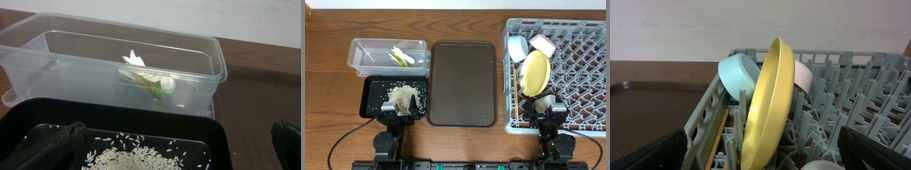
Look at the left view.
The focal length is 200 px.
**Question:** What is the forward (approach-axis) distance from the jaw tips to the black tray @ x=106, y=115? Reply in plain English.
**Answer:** Looking down the gripper's axis, the fingertips are behind the black tray @ x=106, y=115 by 13.5 centimetres.

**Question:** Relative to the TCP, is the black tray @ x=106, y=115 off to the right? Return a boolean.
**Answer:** False

